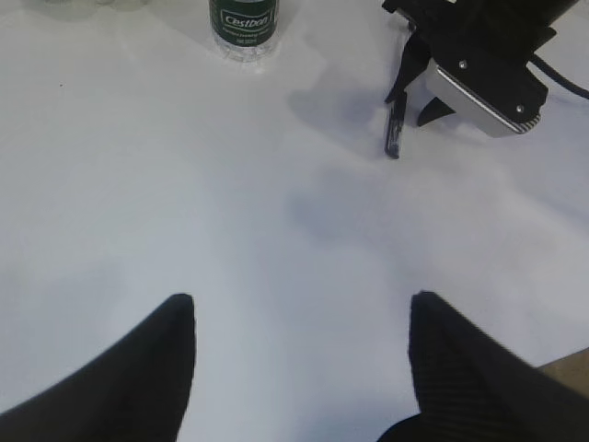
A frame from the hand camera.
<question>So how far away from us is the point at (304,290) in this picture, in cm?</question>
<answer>36.2 centimetres</answer>
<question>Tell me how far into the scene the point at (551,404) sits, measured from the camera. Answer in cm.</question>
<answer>6.9 centimetres</answer>
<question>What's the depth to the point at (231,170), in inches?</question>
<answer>15.2 inches</answer>
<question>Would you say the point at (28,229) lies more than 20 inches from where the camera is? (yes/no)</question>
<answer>no</answer>
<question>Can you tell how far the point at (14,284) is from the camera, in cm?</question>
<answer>34.1 centimetres</answer>
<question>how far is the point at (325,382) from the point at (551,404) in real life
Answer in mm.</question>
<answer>293 millimetres</answer>
